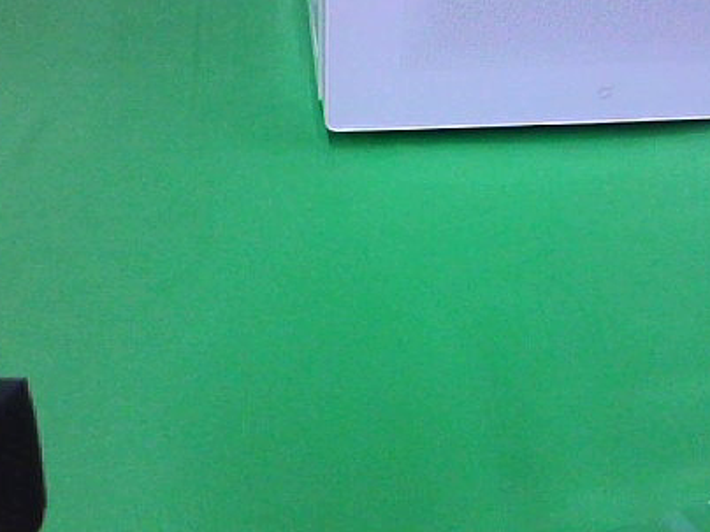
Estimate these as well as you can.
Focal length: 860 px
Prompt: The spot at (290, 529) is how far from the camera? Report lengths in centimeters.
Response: around 38.2 centimeters

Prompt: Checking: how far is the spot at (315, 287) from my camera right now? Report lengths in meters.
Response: around 0.461 meters

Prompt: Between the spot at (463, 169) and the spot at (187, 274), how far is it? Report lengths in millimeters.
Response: around 173 millimeters

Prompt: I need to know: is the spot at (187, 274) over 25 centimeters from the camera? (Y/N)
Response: Y

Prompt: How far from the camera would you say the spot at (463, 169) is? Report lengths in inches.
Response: around 20.3 inches

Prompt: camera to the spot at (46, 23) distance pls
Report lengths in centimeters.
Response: around 60.2 centimeters

